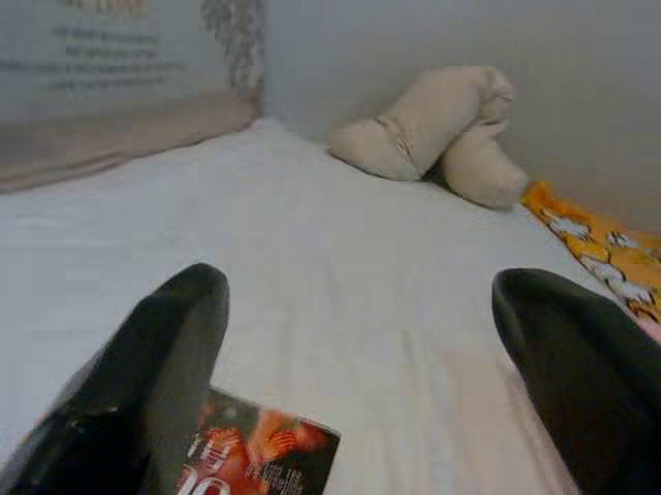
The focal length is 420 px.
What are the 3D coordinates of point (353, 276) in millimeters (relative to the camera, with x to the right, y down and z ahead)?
(31, 37, 516)

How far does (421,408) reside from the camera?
0.345 m

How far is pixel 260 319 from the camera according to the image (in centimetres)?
39.0

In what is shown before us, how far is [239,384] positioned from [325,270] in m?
0.225

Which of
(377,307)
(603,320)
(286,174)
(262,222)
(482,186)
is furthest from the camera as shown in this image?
(482,186)

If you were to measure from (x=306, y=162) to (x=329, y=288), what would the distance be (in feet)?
1.591

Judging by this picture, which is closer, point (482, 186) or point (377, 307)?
point (377, 307)

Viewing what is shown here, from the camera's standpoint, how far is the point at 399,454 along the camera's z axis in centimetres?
29.7

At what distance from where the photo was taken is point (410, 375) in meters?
0.379

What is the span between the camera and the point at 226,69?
97.8 centimetres

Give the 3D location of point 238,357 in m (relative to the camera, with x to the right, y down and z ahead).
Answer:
(-0.072, 0.088, 0.335)

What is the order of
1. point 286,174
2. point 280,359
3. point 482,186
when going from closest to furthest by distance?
point 280,359
point 286,174
point 482,186

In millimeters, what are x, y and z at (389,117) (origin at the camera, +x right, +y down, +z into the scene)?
(150, -318, 1028)

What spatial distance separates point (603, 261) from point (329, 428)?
0.789 meters

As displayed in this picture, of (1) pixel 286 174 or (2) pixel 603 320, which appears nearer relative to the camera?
(2) pixel 603 320

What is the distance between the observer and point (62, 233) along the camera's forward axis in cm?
41.8

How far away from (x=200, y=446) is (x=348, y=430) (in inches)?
4.12

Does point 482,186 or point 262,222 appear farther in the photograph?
point 482,186

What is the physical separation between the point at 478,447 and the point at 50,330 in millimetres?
330

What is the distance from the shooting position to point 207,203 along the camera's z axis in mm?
582

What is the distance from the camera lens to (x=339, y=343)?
39.0 centimetres

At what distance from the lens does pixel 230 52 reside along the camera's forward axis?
976 mm

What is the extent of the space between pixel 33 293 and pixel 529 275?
0.367 m
